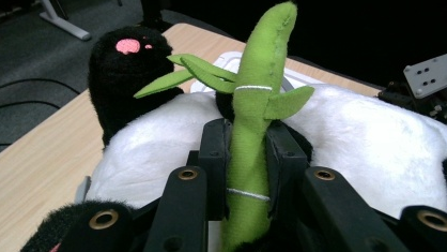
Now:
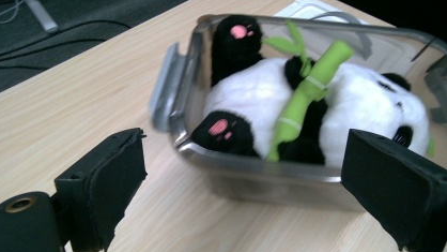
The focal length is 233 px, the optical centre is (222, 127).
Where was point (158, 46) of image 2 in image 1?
[82, 136]
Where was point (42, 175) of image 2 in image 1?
out of view
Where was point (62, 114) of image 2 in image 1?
out of view
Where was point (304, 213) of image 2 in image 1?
out of view
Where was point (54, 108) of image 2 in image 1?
out of view
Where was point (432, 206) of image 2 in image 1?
on the gripper
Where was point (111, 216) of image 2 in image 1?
on the gripper
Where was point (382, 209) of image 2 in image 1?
on the gripper
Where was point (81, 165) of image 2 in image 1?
on the gripper
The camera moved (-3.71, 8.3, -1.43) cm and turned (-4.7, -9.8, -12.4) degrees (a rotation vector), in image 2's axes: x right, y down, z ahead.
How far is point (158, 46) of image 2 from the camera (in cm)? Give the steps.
Match in image 1: (82, 136)
Lens distortion: small
With the camera's turn undone = (82, 136) rotated by (4.7, 9.8, 12.4) degrees = (134, 93)
Shift in y = 93 - 46 = 47 px
Pixels from centre = 93 - 127 = -34 px
Depth = (focal length * move down - pixels from centre * move ahead) / shift = (233 * 8.3 - (-34) * (-1.43)) / 47 = (1933.9 - 48.62) / 47 = 1885.28 / 47 = 40.1 cm
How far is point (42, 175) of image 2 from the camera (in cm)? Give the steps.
Match in image 1: out of view, so can't triangulate
Estimated depth ~ 27.3 cm
